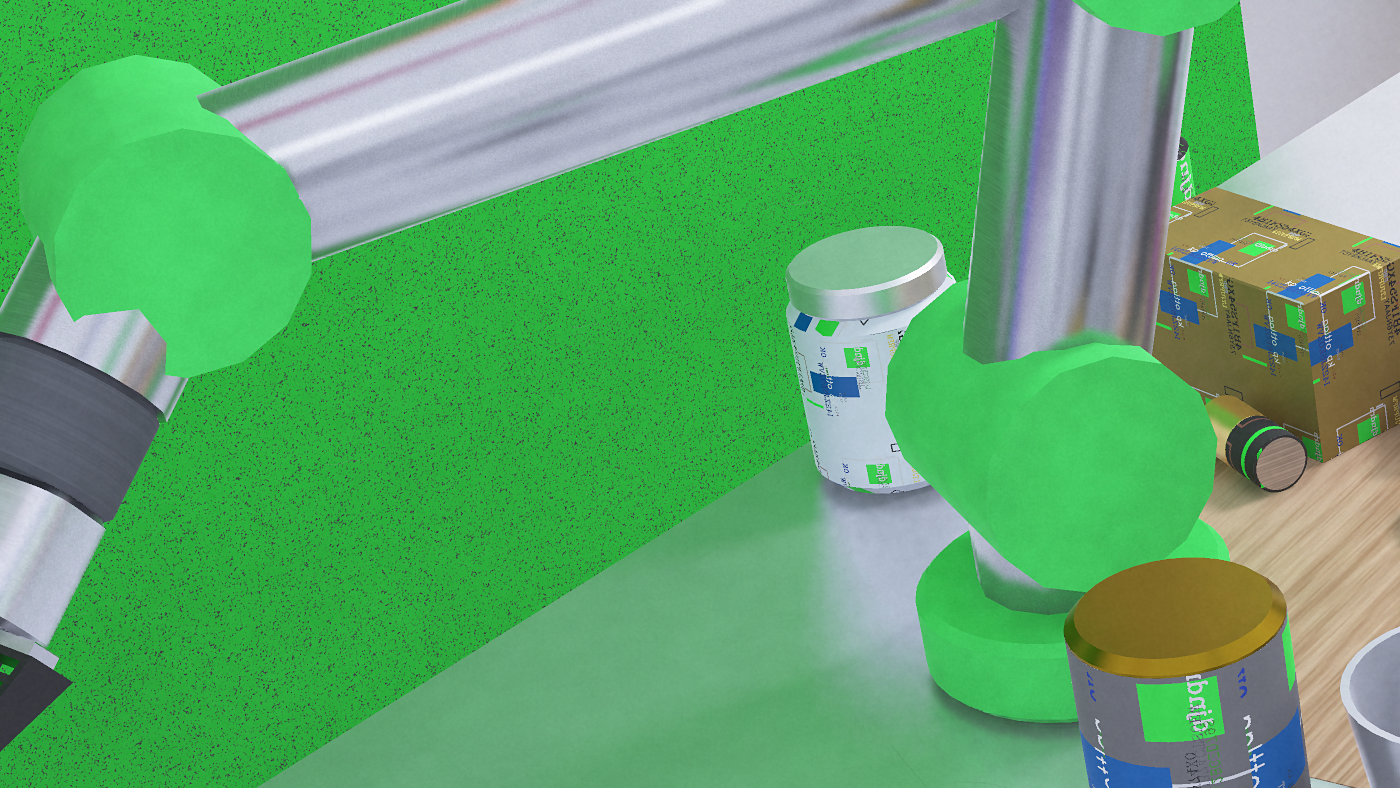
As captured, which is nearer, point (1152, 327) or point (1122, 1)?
point (1122, 1)

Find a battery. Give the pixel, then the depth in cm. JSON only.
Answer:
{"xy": [1256, 445], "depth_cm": 136.5}

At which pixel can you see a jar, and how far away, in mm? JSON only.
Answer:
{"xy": [857, 343], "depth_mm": 1405}

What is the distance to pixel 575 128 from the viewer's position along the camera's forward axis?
1.176 metres

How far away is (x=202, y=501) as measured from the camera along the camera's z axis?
1.462m

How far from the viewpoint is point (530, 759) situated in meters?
1.296

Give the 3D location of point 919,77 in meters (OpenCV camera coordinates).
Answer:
(0.116, -0.168, 1.734)

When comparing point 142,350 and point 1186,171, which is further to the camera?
point 1186,171

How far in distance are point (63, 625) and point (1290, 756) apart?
22.84 inches

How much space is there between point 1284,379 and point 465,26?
412 mm

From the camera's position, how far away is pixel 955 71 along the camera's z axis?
175.3 centimetres

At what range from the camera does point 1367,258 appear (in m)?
1.384

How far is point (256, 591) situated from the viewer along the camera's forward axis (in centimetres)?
149.2

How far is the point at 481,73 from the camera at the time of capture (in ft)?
3.837

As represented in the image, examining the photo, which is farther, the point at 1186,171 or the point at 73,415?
the point at 1186,171

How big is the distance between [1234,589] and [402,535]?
0.556 meters

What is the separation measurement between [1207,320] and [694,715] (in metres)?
0.298

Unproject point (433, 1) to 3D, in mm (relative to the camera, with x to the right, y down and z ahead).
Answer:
(-122, -180, 1499)

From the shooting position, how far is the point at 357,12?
1471 millimetres
